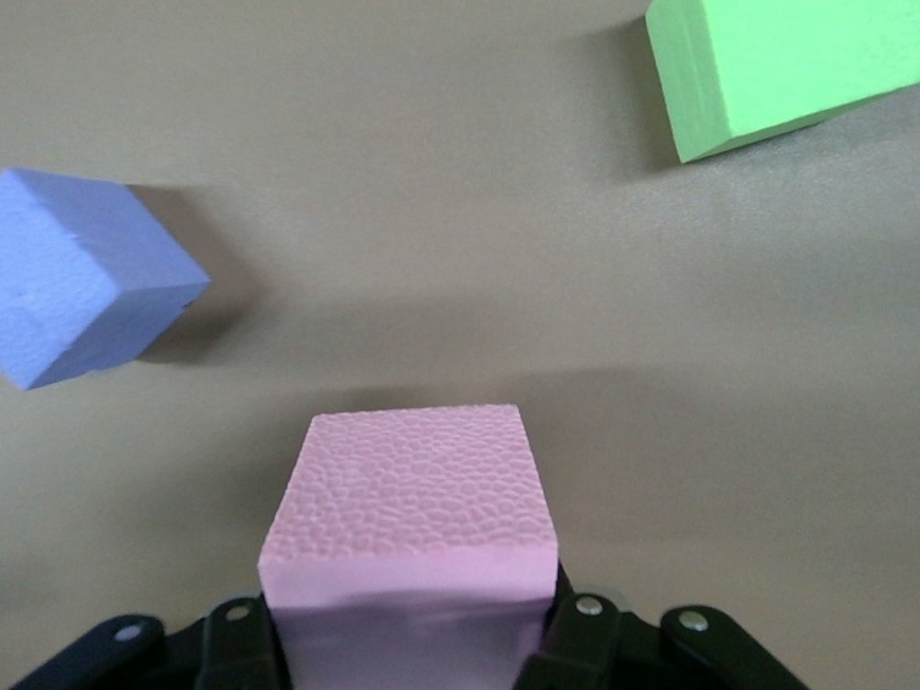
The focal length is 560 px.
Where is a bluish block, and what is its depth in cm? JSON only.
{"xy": [97, 279], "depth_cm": 19.7}
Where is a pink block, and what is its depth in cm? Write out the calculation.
Location: (410, 557)
Opposite edges: (263, 547), (557, 547)
Apparent span = 557 − 263 = 294 px
Actual span ≈ 5.7 cm
Depth = focal length × actual span ÷ apparent span = 560 × 5.7 ÷ 294 = 10.9 cm
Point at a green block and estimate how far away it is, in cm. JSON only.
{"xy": [752, 71], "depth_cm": 16.6}
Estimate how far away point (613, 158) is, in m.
0.229
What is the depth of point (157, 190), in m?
0.251
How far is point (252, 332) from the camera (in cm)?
25.8
